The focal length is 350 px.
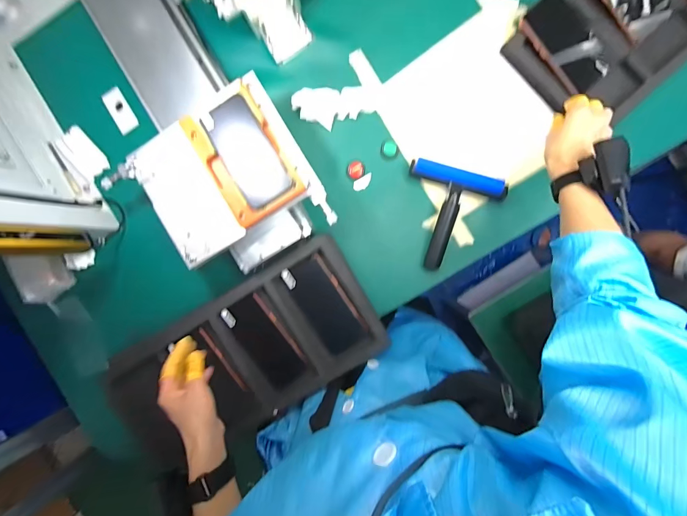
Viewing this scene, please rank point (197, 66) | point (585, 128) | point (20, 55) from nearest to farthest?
point (585, 128)
point (197, 66)
point (20, 55)

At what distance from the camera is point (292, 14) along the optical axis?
570 millimetres

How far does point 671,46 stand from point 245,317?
2.633ft

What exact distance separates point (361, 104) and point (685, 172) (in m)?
1.152

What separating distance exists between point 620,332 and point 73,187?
82.2 centimetres

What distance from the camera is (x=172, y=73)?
55.4cm

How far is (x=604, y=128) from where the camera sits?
472mm

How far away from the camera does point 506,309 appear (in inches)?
31.89

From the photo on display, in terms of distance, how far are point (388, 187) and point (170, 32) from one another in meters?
0.431

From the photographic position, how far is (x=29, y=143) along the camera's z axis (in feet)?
1.940

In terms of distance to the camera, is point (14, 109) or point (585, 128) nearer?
point (585, 128)

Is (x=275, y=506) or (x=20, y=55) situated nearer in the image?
(x=275, y=506)

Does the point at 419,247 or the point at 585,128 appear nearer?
the point at 585,128

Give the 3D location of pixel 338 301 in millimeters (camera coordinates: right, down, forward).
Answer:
(-8, 73, 584)

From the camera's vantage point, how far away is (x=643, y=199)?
46.53 inches

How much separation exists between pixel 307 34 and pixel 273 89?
108 mm

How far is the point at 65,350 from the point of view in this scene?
65.9cm

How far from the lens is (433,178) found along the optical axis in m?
0.592

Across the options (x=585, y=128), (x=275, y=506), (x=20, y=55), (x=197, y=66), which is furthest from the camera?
(x=20, y=55)

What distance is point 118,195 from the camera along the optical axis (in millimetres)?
627

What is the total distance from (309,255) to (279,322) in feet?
0.412

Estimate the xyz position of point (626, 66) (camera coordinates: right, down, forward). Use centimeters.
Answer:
(44.8, -30.2, 55.0)

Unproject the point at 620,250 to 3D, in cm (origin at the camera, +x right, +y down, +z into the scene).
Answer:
(28.1, -0.8, 35.3)
